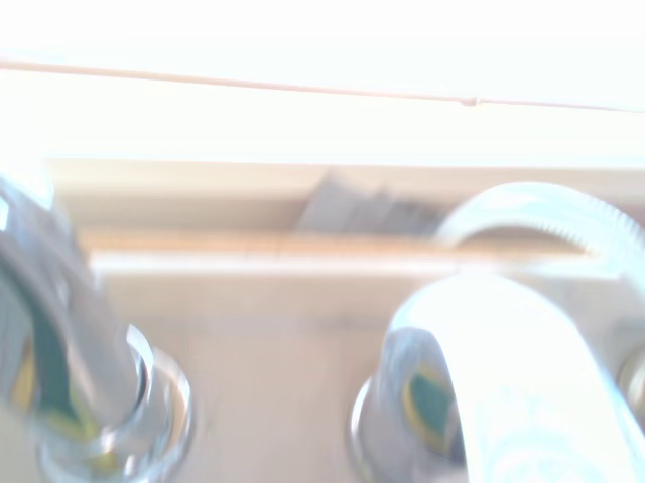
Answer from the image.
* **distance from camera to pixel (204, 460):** 37 cm
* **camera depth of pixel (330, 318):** 41 cm
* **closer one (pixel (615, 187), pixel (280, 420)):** pixel (280, 420)
